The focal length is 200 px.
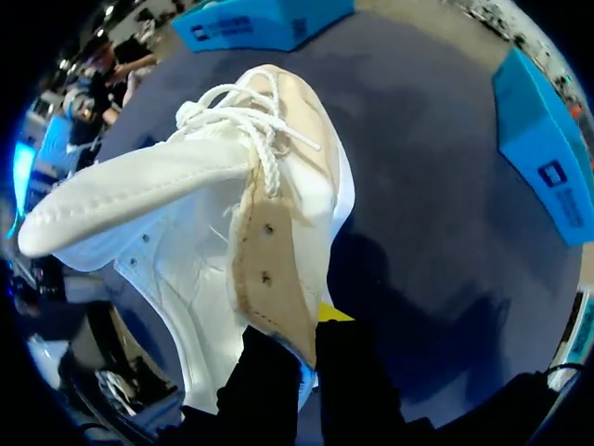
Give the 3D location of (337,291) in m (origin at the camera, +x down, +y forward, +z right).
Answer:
(0.068, 0.203, 0.030)

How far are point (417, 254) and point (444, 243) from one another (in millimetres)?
40

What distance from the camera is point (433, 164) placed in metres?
0.203

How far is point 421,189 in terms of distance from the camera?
20.3 cm

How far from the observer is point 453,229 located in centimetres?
19.2

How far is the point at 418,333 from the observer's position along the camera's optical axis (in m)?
0.184

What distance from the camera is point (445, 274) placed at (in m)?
0.188

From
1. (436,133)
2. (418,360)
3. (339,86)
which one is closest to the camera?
(418,360)

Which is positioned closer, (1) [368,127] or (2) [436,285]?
(2) [436,285]

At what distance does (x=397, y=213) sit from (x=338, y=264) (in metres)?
0.088

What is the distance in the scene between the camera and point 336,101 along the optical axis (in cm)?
22.8

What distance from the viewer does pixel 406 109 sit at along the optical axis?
0.215m

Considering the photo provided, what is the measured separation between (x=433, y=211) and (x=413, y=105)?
160 mm

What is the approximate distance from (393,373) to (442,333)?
80 mm

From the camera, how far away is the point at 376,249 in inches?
7.98

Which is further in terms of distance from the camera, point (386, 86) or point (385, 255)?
point (386, 86)

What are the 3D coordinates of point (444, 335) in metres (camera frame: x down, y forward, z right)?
(0.137, 0.178, 0.172)

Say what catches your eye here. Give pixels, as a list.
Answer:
- shoe [233,214]
